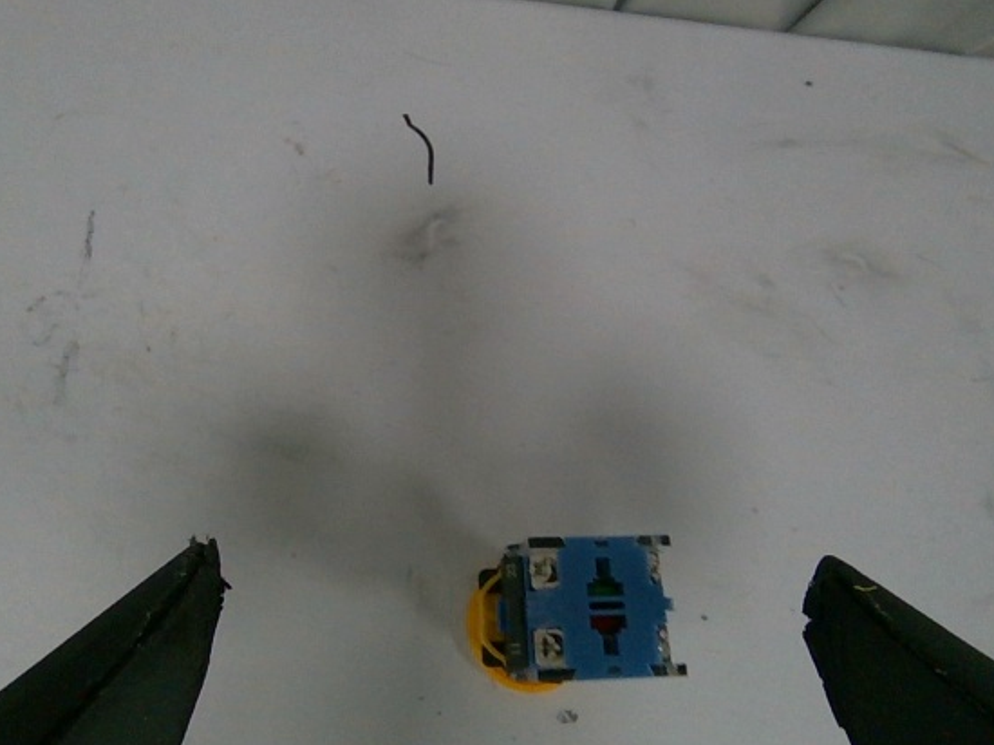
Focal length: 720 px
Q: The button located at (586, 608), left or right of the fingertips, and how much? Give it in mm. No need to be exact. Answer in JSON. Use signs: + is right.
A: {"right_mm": 21}
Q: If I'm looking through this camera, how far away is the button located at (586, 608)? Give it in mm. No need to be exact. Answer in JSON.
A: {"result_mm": 151}
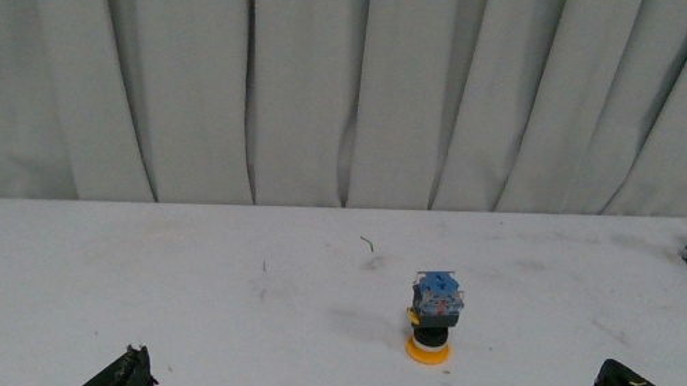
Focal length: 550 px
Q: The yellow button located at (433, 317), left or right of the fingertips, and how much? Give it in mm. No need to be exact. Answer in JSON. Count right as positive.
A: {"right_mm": 86}
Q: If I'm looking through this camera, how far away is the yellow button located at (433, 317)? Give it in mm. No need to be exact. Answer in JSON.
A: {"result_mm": 441}
